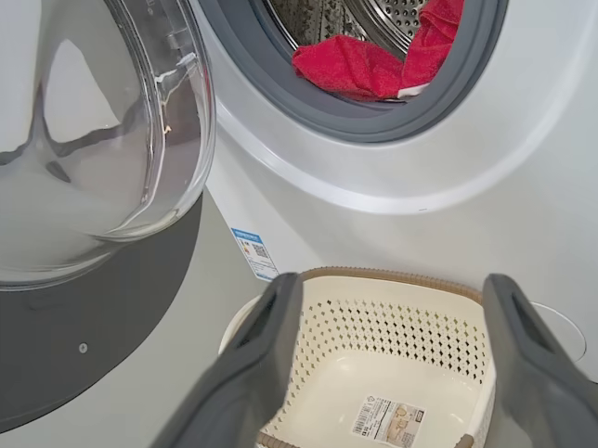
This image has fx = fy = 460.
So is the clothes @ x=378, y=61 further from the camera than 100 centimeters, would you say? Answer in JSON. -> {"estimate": false}
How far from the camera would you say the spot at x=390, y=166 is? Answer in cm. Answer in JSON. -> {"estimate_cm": 47}
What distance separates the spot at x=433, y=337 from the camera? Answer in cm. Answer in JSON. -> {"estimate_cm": 53}
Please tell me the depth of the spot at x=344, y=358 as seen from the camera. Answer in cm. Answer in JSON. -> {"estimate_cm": 61}
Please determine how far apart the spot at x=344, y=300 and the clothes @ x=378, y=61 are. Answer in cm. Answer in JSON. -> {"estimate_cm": 29}
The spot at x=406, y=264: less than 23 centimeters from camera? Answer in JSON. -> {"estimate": false}
